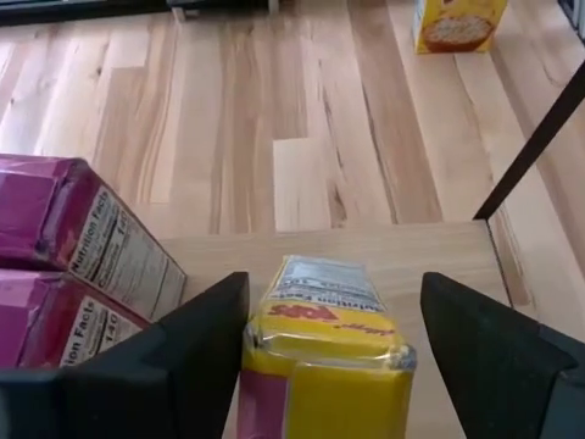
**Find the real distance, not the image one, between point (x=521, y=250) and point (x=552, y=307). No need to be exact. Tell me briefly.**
About 0.04 meters.

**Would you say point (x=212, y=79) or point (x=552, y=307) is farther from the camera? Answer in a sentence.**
Point (x=212, y=79) lies farther out.

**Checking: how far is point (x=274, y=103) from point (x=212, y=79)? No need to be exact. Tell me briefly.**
Estimated: 0.07 meters.

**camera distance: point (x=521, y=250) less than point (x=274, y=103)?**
yes

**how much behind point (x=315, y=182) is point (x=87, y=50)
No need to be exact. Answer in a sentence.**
I'd say 0.11 meters.

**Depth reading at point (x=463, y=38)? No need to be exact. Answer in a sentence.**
It's about 0.37 meters away.

